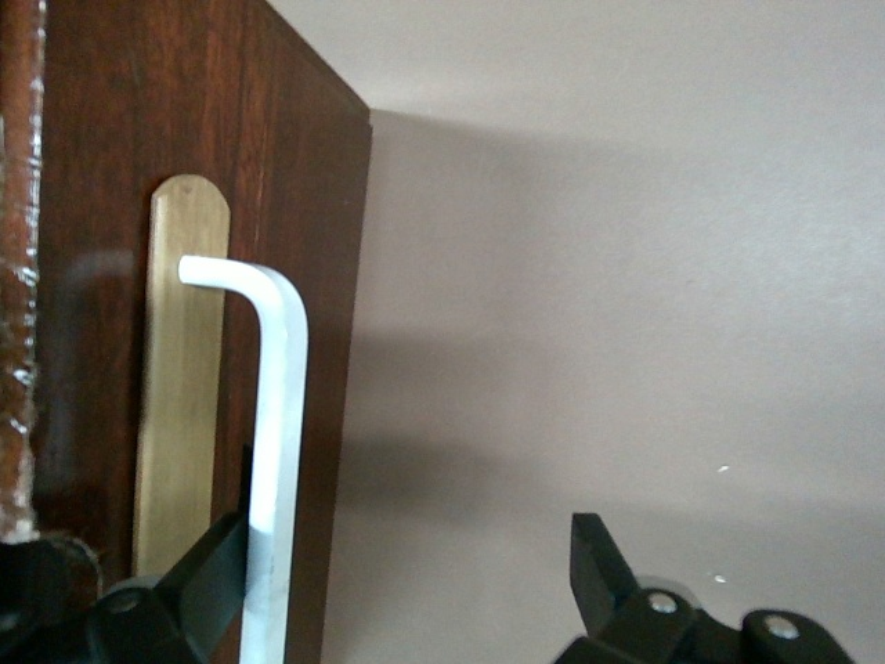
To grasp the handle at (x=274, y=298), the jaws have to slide left.
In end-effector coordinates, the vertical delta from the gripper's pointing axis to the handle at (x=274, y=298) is 7.5 centimeters up.
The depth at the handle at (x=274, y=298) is 13.7 centimeters.
